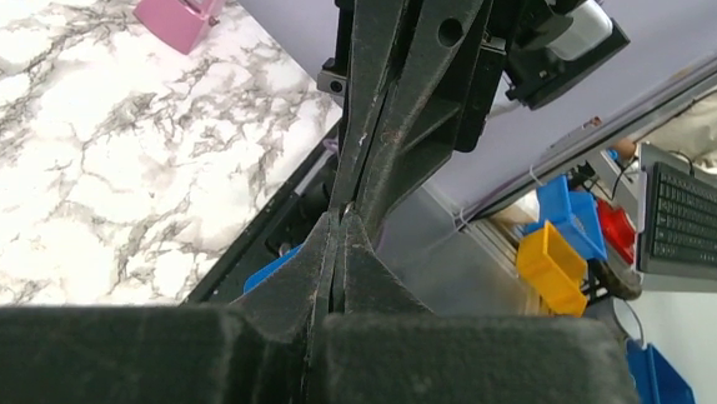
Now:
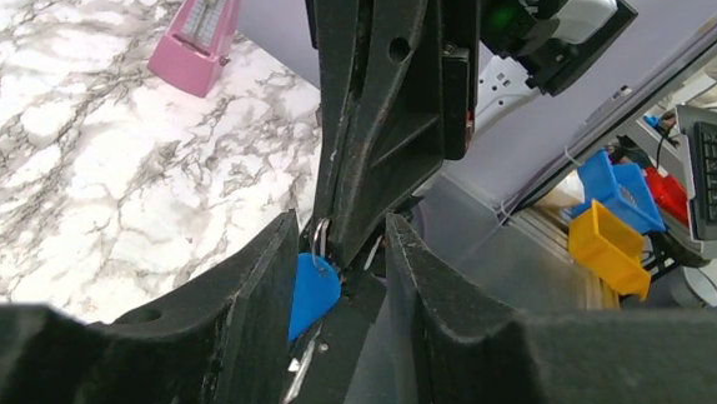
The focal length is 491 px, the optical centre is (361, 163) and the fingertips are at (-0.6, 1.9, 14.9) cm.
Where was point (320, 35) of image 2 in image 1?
out of view
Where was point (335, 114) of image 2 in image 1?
[368, 92]
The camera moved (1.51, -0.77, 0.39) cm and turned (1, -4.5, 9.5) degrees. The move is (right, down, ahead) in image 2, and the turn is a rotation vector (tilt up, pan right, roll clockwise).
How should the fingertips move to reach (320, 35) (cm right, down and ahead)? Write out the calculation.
Same point in image 1: out of view, so can't triangulate
Estimated depth ≈ 19.3 cm
Right of the camera = (x - centre x) × depth / focal length = (320 - 361) × 19.3 / 491 = -1.6 cm
Down from the camera = (y - centre y) × depth / focal length = (35 - 163) × 19.3 / 491 = -5.0 cm
From the fingertips = (right, down, depth) - fingertips = (-1.6, -5.0, 19.3) - (-0.6, 1.9, 14.9) = (-1.0, -6.9, 4.4) cm
Between the fingers? no
